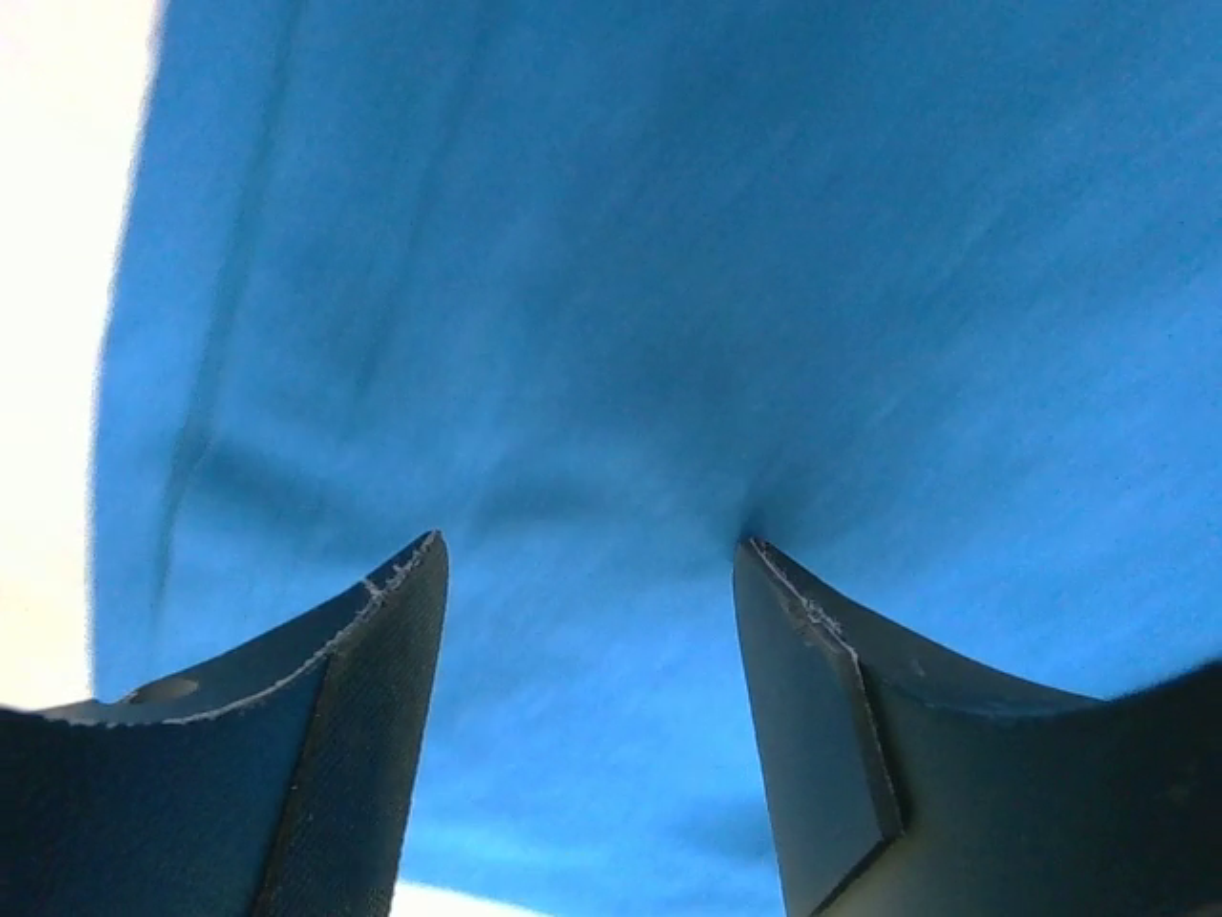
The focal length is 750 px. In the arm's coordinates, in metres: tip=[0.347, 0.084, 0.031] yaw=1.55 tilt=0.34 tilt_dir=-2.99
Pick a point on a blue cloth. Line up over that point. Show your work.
Blue cloth: pixel (600, 291)
Where the gripper would land: (601, 505)
Offset right in the image ≈ 0.000 m
Offset up in the image ≈ 0.048 m
Image right, in the arm's axes = (cos(yaw), sin(yaw)) = (cos(1.55), sin(1.55)) = (0.021, 1.000)
Image up, in the arm's axes = (-sin(yaw), cos(yaw)) = (-1.000, 0.021)
Move = offset right · image right + offset up · image up = 0.000 · (0.021, 1.000) + 0.048 · (-1.000, 0.021) = (-0.048, 0.001) m
Target = tip + move = (0.347, 0.084) + (-0.048, 0.001) = (0.299, 0.085) m
Length of the move = √((-0.048)² + 0.001²) = 0.048 m
Lined up before the move (within 0.02 m)? 0.048 ≥ 0.02, so no
